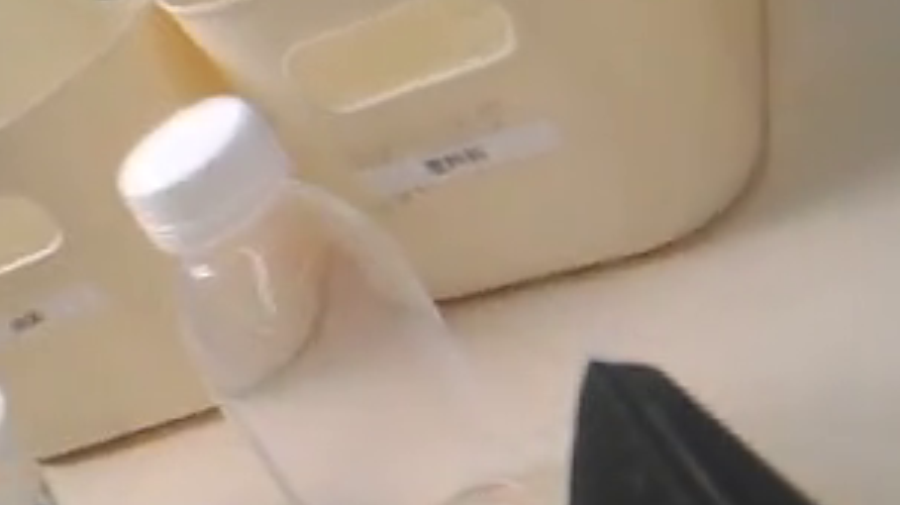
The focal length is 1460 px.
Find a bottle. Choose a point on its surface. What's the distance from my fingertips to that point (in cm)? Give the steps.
Where the fingertips would meet: at (279, 459), depth ~ 12.0 cm
Bottle: at (322, 340), depth ~ 35.9 cm
Ahead = object depth - fingertip depth = 35.9 - 12.0 = 23.9 cm
Right of the fingertips ~ 0.9 cm
Down from the fingertips ~ 3.4 cm
Total distance = sqrt(ahead**2 + right**2 + down**2) = sqrt(23.9**2 + 0.9**2 + 3.4**2) = 24.2 cm
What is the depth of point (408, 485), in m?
0.379
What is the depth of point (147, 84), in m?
0.499
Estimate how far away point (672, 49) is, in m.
0.463
